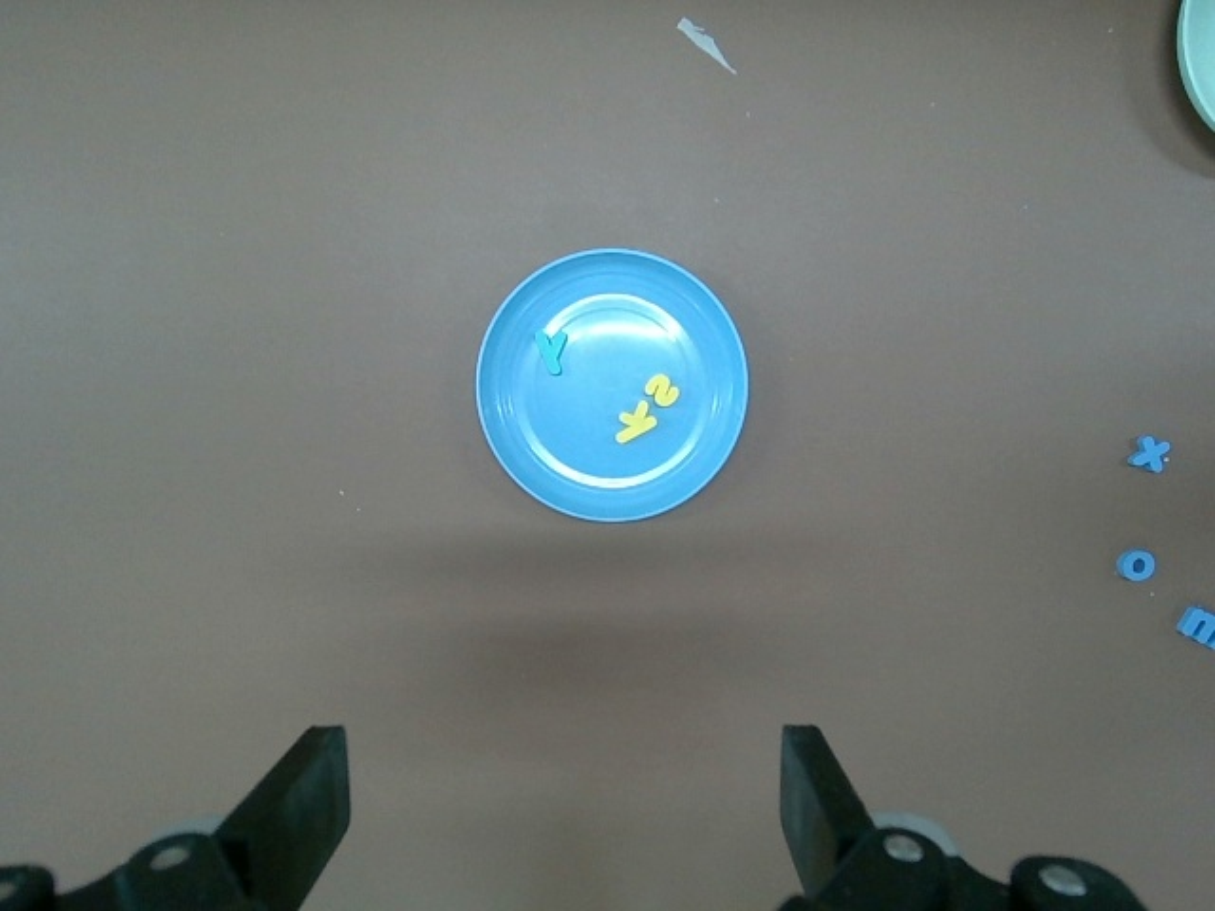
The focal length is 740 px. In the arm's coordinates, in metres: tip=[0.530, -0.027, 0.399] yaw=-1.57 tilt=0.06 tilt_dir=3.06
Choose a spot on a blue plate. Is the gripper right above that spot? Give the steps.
Blue plate: at (570, 477)
Going straight down, the gripper lands at: (602, 468)
Offset right in the picture ≈ -0.024 m
Offset up in the picture ≈ -0.006 m
Picture right, in the arm's axes = (cos(yaw), sin(yaw)) = (cos(-1.57), sin(-1.57)) = (0.001, -1.000)
Picture up, in the arm's axes = (-sin(yaw), cos(yaw)) = (1.000, 0.001)
Move = offset right × picture right + offset up × picture up = -0.024 × (0.001, -1.000) + (-0.006) × (1.000, 0.001) = (-0.006, 0.024) m
New position = tip + move = (0.530, -0.027) + (-0.006, 0.024) = (0.524, -0.003) m
Length of the move = √((-0.006)² + 0.024²) = 0.025 m
Lined up (within 0.02 m)? 0.025 ≥ 0.02, so no
